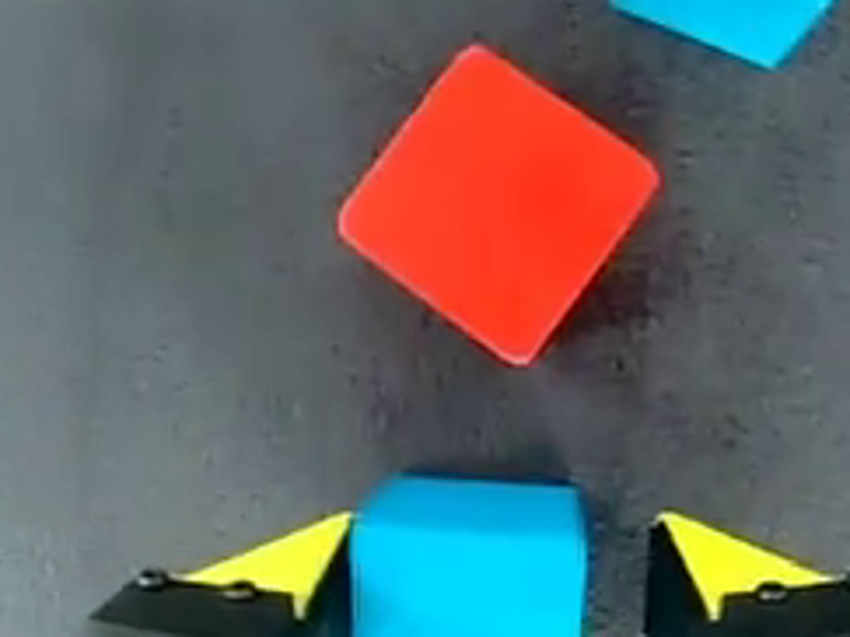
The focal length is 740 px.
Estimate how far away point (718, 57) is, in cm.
11.9
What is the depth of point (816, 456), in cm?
11.4
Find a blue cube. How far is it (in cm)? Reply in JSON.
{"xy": [473, 603], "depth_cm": 8.5}
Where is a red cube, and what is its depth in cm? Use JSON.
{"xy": [501, 204], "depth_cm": 8.8}
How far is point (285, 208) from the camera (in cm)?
11.9
